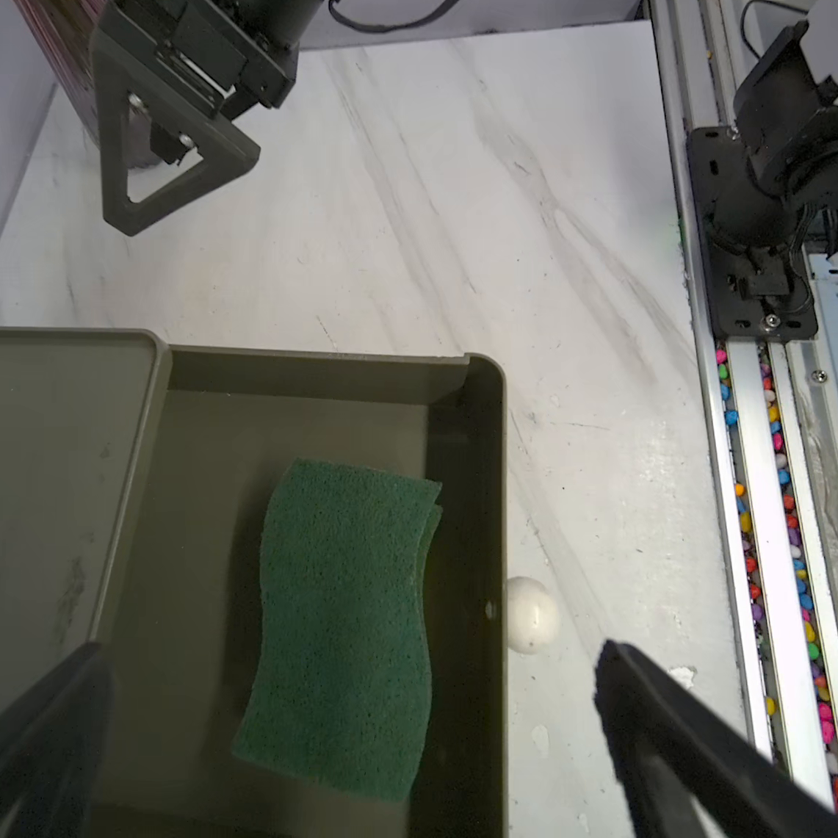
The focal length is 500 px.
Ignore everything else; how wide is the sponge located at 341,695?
7 centimetres, roughly.
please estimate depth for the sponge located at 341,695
Approximately 19 centimetres.
